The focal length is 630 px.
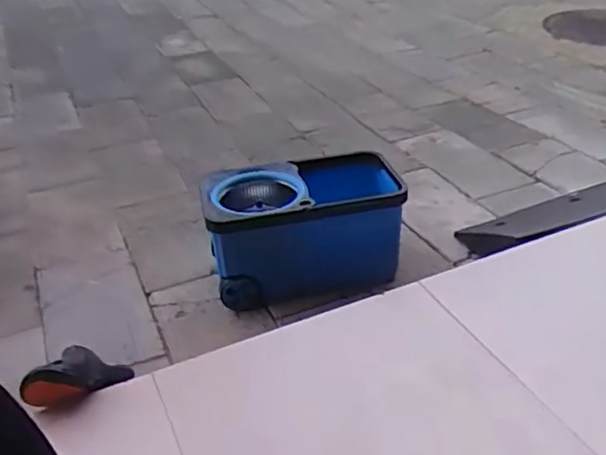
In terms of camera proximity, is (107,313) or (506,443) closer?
(506,443)

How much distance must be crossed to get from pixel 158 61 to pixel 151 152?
494mm

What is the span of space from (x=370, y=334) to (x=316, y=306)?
23.2 centimetres

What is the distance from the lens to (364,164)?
1.543 meters

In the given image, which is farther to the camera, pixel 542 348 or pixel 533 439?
pixel 542 348

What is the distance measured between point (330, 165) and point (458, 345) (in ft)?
1.797

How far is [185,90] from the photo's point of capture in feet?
6.785

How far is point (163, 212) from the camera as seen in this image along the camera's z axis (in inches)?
63.57

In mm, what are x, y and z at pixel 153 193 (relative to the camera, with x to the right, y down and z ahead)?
(-394, -90, 1670)

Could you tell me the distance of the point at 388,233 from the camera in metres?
1.424

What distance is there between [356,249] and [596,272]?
610 mm

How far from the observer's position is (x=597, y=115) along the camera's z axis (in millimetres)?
2438

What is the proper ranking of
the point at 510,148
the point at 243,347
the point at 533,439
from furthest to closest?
1. the point at 510,148
2. the point at 243,347
3. the point at 533,439

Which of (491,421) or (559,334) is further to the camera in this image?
(559,334)

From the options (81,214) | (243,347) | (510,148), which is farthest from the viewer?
(510,148)

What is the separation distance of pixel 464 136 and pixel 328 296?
105.8 centimetres

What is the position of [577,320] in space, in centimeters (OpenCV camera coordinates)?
(67.1, 22.6, 154.9)

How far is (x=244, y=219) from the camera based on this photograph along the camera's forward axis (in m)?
1.301

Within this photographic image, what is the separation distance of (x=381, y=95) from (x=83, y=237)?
1375 mm

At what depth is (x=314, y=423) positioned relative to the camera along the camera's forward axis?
3.548 ft

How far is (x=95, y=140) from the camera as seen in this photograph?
5.673 feet

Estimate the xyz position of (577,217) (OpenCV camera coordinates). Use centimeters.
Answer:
(72.5, -2.6, 167.5)

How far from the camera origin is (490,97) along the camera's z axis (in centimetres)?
253.0
